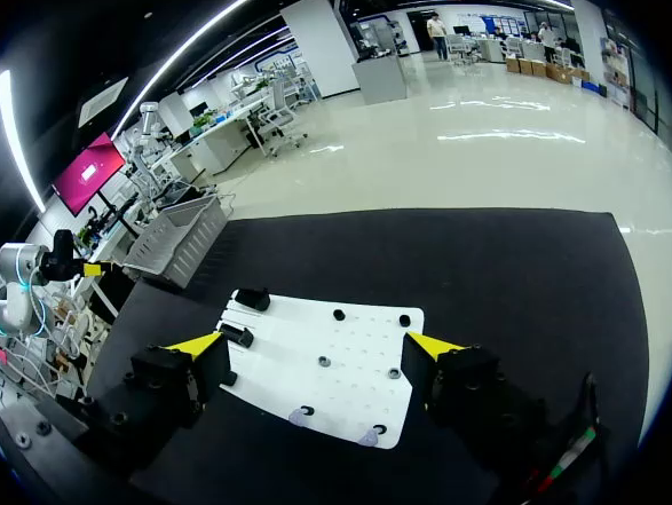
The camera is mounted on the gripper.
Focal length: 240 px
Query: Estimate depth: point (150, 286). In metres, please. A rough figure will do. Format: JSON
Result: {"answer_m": 0.5}
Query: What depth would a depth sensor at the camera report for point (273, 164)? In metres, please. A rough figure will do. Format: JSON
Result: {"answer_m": 2.9}
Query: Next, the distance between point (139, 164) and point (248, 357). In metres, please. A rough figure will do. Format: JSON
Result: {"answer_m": 3.0}
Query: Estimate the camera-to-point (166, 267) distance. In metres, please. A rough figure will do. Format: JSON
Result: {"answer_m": 0.4}
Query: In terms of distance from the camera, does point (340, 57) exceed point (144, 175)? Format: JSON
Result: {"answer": true}
